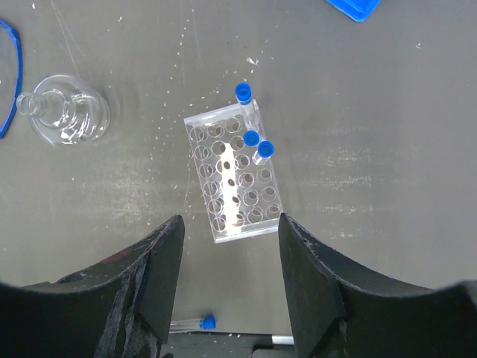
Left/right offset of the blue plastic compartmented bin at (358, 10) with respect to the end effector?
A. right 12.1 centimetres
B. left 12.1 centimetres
A
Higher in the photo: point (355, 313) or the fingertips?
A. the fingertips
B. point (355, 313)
A
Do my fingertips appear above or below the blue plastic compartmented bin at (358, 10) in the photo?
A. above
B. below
B
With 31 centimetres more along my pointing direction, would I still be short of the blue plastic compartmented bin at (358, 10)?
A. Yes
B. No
B
